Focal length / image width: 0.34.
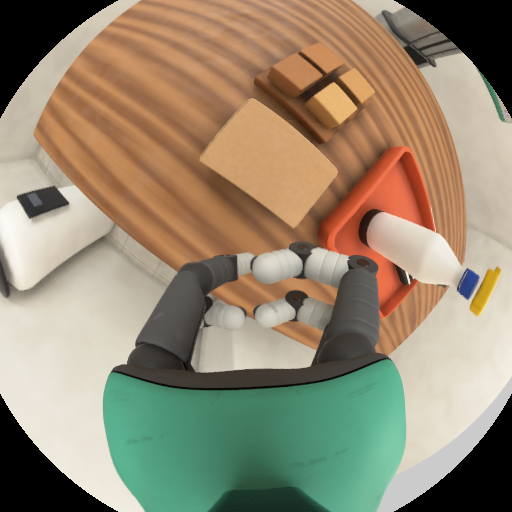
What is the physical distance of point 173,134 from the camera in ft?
0.61

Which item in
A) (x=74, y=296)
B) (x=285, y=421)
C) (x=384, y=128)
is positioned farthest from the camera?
(x=74, y=296)

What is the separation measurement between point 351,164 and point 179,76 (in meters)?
0.31

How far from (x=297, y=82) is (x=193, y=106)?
0.471ft

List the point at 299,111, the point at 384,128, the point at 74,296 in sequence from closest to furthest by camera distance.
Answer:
the point at 299,111 → the point at 384,128 → the point at 74,296

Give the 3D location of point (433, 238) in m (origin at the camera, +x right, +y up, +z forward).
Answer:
(0.222, 0.022, 0.137)

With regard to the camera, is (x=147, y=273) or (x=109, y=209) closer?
(x=109, y=209)

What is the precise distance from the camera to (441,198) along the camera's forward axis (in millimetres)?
281

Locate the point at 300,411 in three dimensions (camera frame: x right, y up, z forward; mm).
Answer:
(8, -27, 21)

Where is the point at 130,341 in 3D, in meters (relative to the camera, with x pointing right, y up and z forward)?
(-0.632, -0.431, 0.649)

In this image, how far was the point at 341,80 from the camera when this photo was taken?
0.422ft

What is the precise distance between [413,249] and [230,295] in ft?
0.98

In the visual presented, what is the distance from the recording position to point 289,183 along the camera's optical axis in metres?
0.17

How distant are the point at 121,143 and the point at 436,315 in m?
2.72

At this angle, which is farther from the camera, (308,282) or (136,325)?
(136,325)

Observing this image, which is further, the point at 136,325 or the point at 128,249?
the point at 128,249

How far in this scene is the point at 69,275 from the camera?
1.813 ft

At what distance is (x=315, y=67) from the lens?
0.12 metres

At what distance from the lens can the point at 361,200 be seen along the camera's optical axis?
8.53 inches

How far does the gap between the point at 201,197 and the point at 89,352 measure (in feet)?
2.75

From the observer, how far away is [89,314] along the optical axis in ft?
1.79

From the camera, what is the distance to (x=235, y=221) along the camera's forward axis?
9.99 inches

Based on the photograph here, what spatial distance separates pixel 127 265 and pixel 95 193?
3.378ft
